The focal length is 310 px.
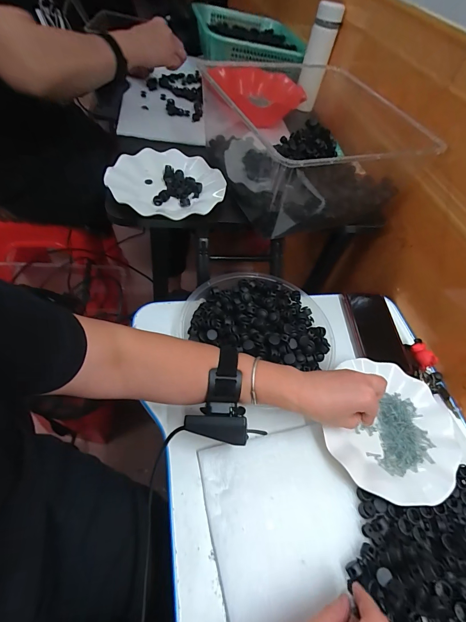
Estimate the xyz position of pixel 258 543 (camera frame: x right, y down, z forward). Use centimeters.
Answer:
(2.7, 25.0, 33.5)

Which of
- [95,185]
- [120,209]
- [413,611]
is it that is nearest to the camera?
[413,611]

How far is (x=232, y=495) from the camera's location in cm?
36.1

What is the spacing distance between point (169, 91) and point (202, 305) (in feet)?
2.023

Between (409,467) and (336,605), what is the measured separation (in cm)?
19.0

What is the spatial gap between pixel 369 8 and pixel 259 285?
2.128 ft

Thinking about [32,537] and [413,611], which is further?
[32,537]

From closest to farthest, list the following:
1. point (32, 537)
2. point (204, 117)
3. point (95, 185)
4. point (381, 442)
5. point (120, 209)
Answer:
1. point (32, 537)
2. point (381, 442)
3. point (120, 209)
4. point (204, 117)
5. point (95, 185)

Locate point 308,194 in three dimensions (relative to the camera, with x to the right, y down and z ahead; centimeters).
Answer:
(14.6, -22.5, 60.2)

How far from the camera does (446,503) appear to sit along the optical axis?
1.220 ft

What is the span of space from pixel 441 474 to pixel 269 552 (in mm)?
235

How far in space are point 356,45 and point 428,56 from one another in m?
0.333

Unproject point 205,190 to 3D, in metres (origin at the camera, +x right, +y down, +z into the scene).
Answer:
(-0.048, -0.210, 0.541)

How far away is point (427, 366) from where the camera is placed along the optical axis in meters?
0.493

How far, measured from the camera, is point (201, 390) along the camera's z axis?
1.102 feet

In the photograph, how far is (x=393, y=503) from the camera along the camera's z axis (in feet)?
1.190

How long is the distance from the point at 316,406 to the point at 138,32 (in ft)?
2.426

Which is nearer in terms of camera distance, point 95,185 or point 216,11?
point 95,185

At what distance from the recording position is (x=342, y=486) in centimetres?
38.1

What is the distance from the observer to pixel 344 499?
1.226 ft

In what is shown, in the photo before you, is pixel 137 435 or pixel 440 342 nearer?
pixel 440 342

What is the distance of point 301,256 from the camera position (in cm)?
69.5

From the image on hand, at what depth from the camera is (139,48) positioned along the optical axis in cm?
63.2
